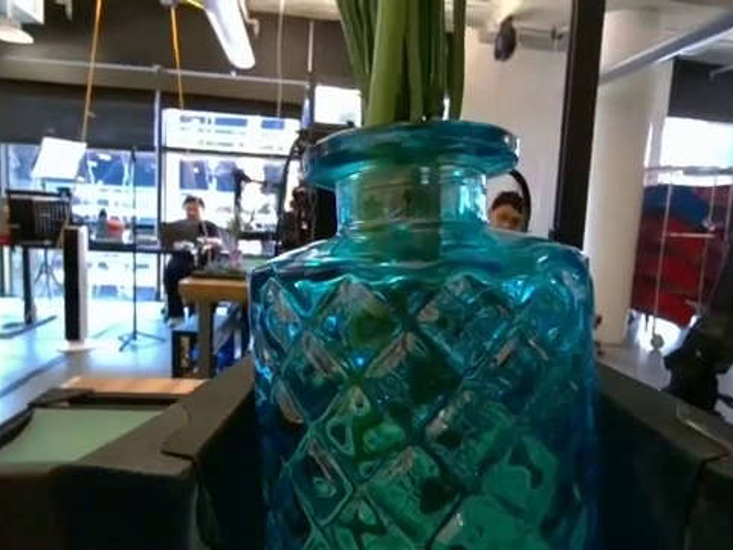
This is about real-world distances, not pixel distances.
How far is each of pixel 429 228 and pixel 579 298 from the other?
27mm

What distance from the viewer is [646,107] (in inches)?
158.94

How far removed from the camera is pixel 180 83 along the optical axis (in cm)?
394.8

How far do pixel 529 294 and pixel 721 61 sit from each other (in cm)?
581.6

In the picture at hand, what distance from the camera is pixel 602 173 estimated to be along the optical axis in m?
4.13

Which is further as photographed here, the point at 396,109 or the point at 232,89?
the point at 232,89

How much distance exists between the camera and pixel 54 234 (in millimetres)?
3493

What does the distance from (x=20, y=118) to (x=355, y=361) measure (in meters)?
4.83

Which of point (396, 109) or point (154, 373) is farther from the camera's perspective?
point (154, 373)

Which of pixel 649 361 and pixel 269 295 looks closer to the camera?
pixel 269 295

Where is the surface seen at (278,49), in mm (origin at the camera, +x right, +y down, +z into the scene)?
(-719, -1847, 4064)

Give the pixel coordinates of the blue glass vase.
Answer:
[422,359]

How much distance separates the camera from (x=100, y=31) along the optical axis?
3.87 metres

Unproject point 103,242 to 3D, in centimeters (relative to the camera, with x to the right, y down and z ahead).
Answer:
(-195.8, -24.3, 367.7)

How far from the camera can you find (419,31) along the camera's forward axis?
0.09 meters

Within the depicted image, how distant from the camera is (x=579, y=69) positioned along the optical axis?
0.69 metres

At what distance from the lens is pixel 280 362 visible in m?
0.08
